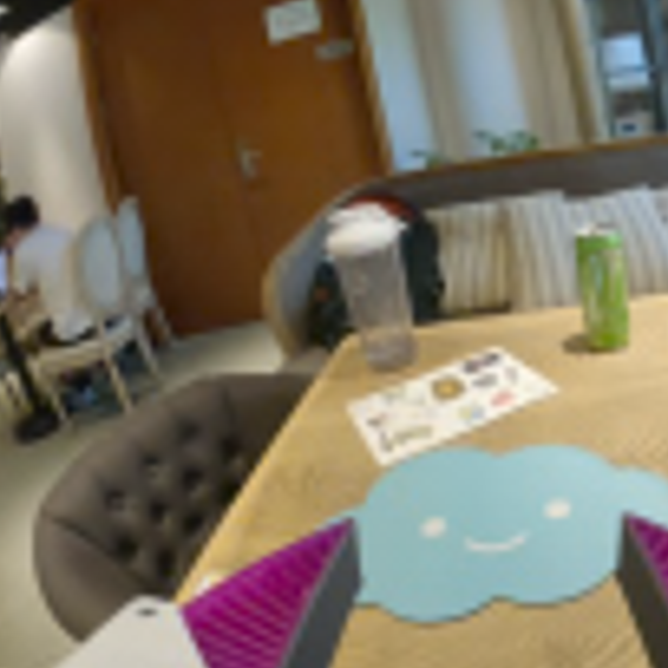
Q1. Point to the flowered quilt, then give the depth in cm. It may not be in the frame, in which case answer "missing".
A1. missing

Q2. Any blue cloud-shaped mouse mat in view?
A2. yep

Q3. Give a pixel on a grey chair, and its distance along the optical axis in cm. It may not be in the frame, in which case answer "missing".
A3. (147, 487), 87 cm

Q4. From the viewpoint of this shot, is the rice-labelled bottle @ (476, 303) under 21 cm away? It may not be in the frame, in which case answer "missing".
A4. missing

